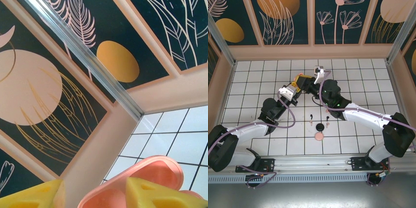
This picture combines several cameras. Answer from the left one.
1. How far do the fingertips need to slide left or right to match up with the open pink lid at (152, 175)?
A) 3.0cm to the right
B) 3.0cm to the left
A
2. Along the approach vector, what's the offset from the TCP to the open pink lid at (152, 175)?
1.0cm
